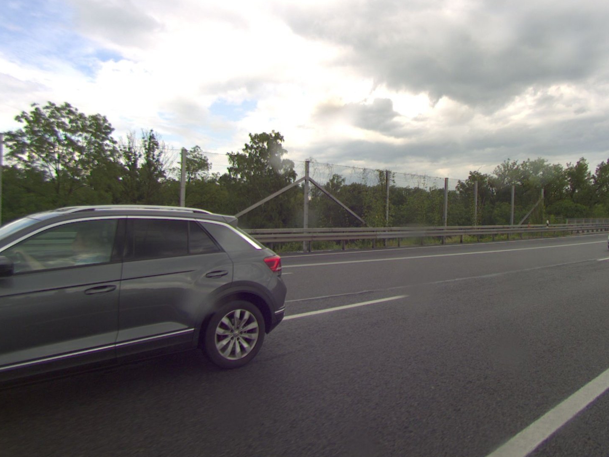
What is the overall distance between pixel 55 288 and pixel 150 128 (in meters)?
69.6

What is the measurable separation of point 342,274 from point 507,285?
3.79m

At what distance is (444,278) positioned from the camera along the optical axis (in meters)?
9.69

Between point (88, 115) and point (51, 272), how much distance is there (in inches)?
1882

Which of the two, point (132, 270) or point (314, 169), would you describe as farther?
point (314, 169)

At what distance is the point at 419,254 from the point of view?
51.3 feet

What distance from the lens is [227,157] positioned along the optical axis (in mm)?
60159

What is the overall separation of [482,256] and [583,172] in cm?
7380

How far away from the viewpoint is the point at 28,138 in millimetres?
40200

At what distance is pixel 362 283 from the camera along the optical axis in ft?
30.2

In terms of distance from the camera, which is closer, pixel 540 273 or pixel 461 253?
pixel 540 273

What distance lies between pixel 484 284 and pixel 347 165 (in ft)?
45.6

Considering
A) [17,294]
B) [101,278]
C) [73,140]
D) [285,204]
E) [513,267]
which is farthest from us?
[285,204]

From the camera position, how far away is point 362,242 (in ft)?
76.4

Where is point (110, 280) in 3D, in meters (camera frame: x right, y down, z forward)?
(-1.55, 0.40, 3.47)

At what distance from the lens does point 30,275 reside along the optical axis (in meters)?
3.26

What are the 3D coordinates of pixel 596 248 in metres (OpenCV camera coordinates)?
(13.55, 0.91, 18.59)

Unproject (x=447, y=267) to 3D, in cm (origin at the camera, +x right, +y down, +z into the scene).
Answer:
(406, 107, 1162)

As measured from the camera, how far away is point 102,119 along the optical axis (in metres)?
44.3

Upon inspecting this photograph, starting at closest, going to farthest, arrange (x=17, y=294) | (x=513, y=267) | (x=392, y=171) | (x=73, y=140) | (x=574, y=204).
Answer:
(x=17, y=294) < (x=513, y=267) < (x=392, y=171) < (x=73, y=140) < (x=574, y=204)

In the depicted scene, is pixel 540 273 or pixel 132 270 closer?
pixel 132 270

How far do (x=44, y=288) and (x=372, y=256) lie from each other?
41.8 ft

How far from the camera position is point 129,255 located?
11.7ft
